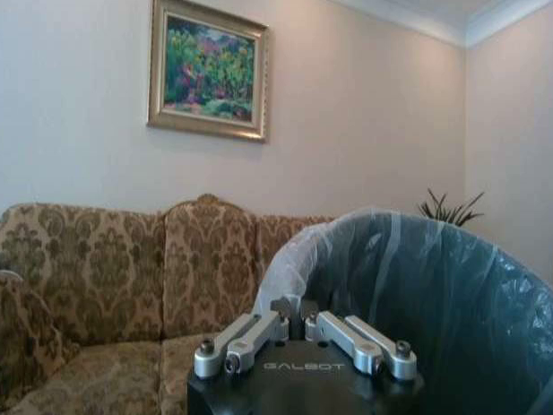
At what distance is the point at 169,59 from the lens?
74.22 inches

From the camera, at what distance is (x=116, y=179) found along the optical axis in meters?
1.767

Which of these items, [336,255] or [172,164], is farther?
[172,164]

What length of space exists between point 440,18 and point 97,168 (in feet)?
10.342

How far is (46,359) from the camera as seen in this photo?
107.3cm

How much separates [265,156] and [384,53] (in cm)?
135.1

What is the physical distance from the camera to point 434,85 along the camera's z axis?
280.5 cm

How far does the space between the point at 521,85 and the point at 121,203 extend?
3249 mm

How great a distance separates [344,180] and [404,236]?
7.026 feet

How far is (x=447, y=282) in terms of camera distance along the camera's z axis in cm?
28.5

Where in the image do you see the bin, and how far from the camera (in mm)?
[419, 297], 290 mm

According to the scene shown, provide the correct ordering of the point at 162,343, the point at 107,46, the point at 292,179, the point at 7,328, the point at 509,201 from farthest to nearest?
the point at 509,201
the point at 292,179
the point at 107,46
the point at 162,343
the point at 7,328

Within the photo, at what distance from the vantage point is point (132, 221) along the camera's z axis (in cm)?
155.1

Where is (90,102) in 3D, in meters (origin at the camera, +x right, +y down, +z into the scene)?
(-1.102, -0.468, 1.733)

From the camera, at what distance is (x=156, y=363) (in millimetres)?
1239

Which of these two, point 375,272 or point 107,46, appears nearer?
point 375,272

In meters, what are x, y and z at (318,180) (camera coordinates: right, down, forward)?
(0.334, -0.161, 2.287)

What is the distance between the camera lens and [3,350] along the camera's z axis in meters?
0.945
